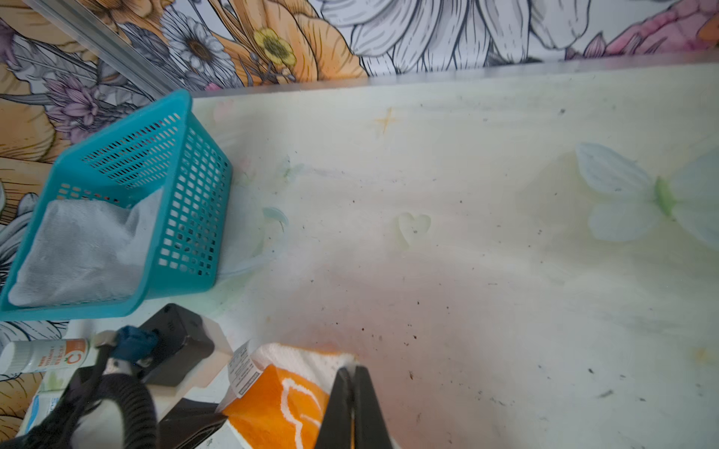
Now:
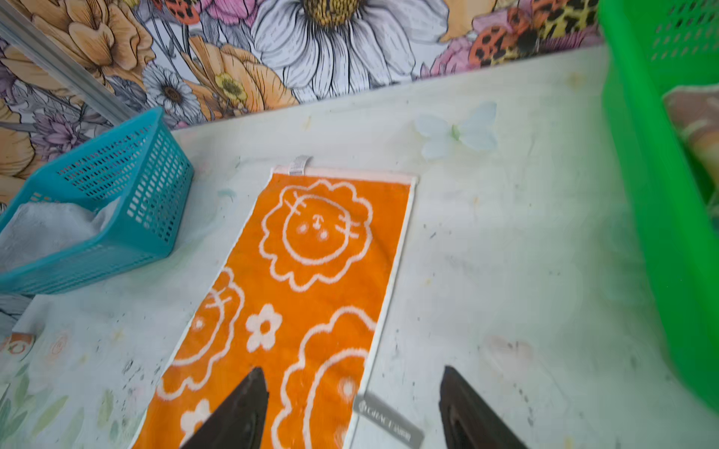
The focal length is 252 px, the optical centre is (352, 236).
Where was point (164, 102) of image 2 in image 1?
[191, 59]
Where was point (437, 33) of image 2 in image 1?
out of view
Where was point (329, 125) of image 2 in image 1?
[420, 133]
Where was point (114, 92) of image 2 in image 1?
[131, 43]
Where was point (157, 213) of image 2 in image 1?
[194, 246]
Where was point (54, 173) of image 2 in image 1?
[79, 161]
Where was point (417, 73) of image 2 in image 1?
[580, 48]
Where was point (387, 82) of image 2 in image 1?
[517, 58]
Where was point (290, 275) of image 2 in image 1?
hidden
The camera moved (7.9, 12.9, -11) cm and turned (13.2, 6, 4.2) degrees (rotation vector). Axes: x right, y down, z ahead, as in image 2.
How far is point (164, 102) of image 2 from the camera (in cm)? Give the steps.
In image 1: (191, 59)
Lens distortion: small, but non-square pixels can throw off triangulation
Depth: about 60.5 cm
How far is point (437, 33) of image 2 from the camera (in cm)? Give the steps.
In image 1: out of view, so can't triangulate
Depth: about 36.8 cm
